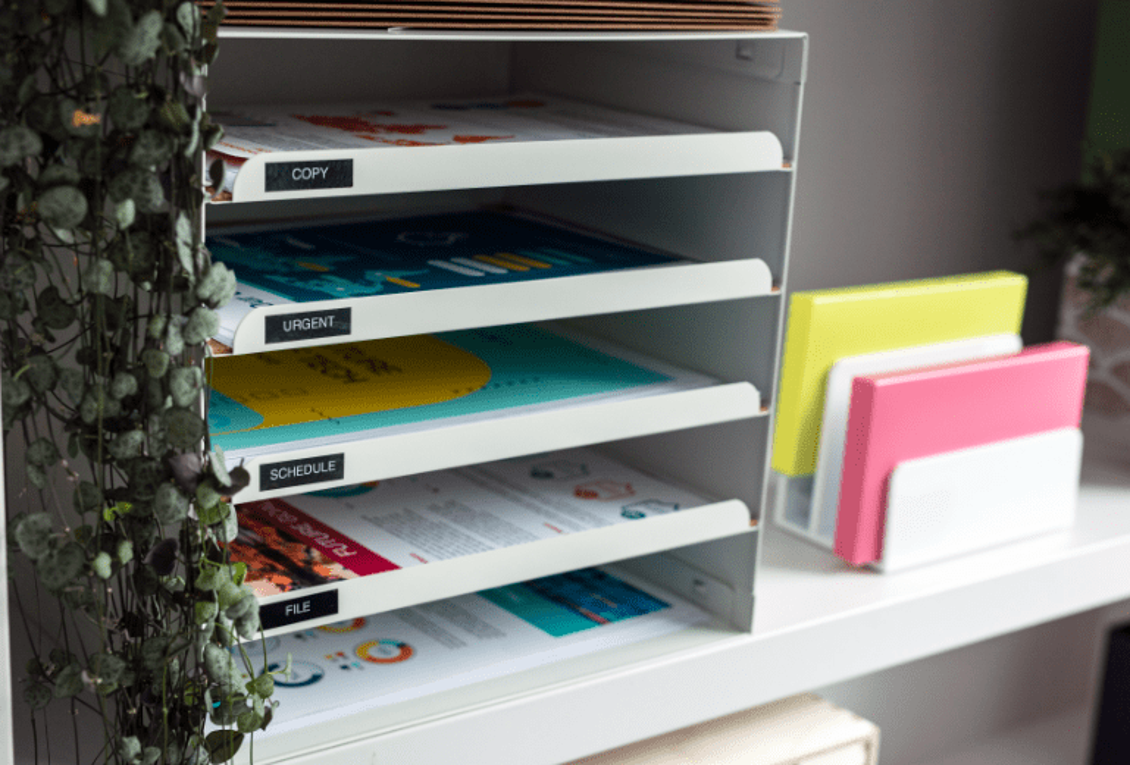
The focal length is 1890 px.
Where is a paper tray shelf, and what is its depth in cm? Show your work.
Position in the image: (522, 162)
Opposite edges: (235, 179), (778, 149)
Span in pixels = √((778 − 235)² + (179 − 149)²) = 544 px
Real span ≈ 26.2 cm
Depth = focal length × real span ÷ span in pixels = 1890 × 26.2 ÷ 544 = 91.0 cm
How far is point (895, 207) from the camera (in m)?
1.38
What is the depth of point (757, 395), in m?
1.01
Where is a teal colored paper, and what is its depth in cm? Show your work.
Position in the image: (509, 388)
Opposite edges: (213, 432), (663, 375)
Span in pixels = √((663 − 213)² + (432 − 375)²) = 454 px
Real span ≈ 24.7 cm
Depth = focal length × real span ÷ span in pixels = 1890 × 24.7 ÷ 454 = 102.8 cm
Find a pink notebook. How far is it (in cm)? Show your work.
Position in the image: (947, 425)
Opposite edges: (841, 483), (1082, 345)
Span in pixels = √((1082 − 841)² + (483 − 345)²) = 278 px
Real span ≈ 17.1 cm
Depth = focal length × real span ÷ span in pixels = 1890 × 17.1 ÷ 278 = 116.3 cm
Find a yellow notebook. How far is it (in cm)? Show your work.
Position in the image: (876, 334)
Opposite edges: (779, 395), (1020, 275)
Span in pixels = √((1020 − 779)² + (395 − 275)²) = 269 px
Real span ≈ 16.9 cm
Depth = focal length × real span ÷ span in pixels = 1890 × 16.9 ÷ 269 = 118.7 cm
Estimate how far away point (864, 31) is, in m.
1.30
